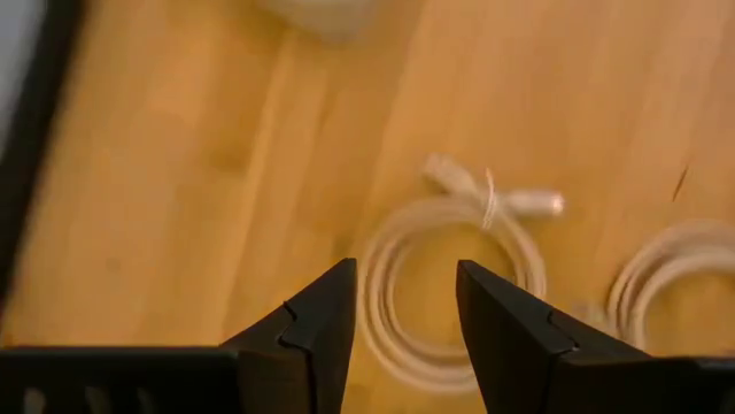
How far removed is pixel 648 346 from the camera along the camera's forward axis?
0.299 meters

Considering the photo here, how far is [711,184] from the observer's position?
0.298m

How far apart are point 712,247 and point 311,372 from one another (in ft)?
1.226

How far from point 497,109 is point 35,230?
1.212 feet

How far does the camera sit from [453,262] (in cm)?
29.3

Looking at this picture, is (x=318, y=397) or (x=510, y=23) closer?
(x=318, y=397)

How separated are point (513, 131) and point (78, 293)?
36.1 centimetres

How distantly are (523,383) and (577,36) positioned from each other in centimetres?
31.2

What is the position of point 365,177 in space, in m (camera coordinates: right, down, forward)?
(-0.004, -0.026, 0.289)

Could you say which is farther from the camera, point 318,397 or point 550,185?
point 550,185

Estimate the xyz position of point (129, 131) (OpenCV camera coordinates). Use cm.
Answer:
(-18.6, -6.1, 28.3)

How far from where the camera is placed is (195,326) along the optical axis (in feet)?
0.941

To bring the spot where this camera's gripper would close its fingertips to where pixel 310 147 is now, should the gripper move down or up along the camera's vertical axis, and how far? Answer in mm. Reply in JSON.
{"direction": "up", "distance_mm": 68}

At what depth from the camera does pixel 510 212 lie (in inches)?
11.53

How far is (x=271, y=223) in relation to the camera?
0.943 feet

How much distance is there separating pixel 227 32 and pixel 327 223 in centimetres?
16.6

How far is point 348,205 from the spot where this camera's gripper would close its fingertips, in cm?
18.3

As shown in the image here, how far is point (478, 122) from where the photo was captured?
0.291 m

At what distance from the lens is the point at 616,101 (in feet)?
0.966

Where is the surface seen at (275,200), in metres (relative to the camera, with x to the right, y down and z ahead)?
(-0.074, -0.008, 0.287)

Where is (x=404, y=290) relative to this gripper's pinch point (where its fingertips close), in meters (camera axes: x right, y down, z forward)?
(0.016, 0.043, 0.183)

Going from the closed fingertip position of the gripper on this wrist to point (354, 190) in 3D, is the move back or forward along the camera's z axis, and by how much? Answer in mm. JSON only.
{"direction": "forward", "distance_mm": 180}

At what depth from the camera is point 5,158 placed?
270 millimetres

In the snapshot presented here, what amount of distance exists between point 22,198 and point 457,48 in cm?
35.1
